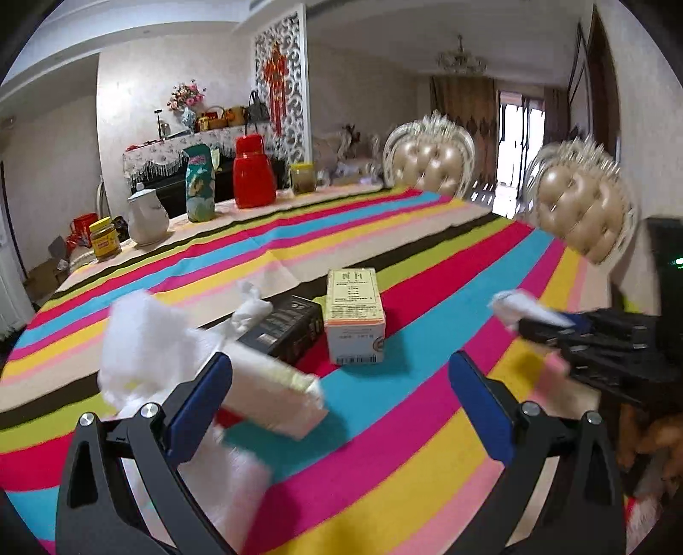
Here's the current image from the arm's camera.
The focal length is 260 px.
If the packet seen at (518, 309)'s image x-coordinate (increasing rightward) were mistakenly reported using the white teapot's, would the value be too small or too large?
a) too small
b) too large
a
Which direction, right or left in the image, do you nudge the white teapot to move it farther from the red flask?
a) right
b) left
b
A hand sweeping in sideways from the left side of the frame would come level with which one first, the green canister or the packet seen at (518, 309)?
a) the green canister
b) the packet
a
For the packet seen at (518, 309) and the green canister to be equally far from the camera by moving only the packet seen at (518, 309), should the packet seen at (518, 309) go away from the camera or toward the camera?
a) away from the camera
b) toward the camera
a
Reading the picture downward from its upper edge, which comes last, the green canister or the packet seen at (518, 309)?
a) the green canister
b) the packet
b
